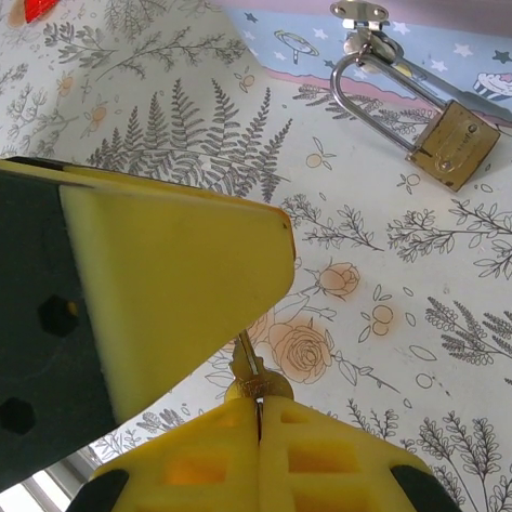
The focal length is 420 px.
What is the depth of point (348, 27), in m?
0.17
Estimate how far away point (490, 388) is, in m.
0.16
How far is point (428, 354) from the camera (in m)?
0.18
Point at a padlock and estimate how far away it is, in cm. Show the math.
Location: (458, 140)
Edge pixels: (336, 65), (481, 164)
Apparent size = sqrt((481 - 336)**2 + (164 - 65)**2) = 176 px
True size ~ 7.3 cm
Depth = focal length * true size / apparent size = 420 * 7.3 / 176 = 17.4 cm
